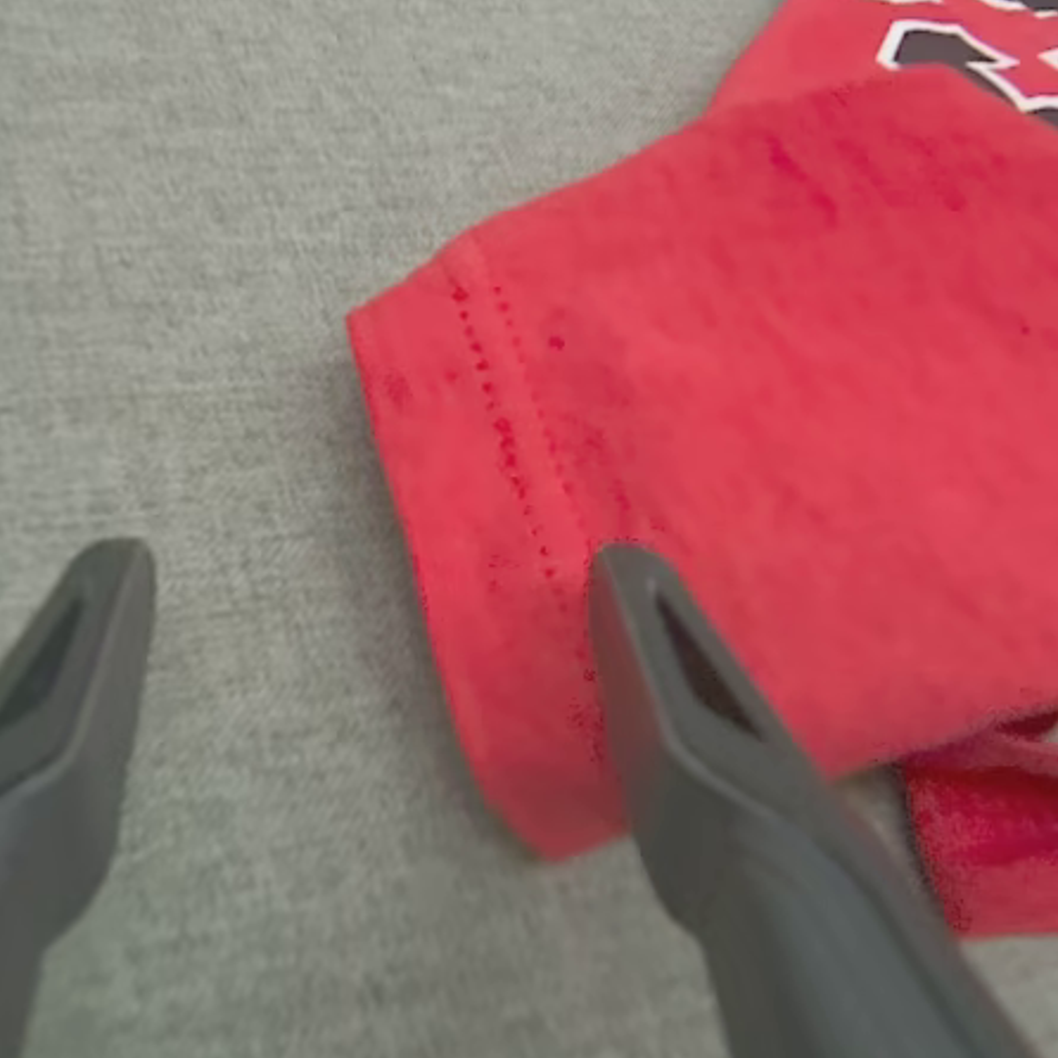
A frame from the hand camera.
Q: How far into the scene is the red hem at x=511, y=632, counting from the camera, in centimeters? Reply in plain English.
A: Along the camera's viewing axis, the red hem at x=511, y=632 is 11.4 cm out.
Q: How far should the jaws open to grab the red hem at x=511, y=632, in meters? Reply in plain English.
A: Measured across, the red hem at x=511, y=632 comes to 0.017 m.
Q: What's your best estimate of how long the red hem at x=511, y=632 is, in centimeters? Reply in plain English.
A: From one end to the other, the red hem at x=511, y=632 is roughly 6.5 cm.
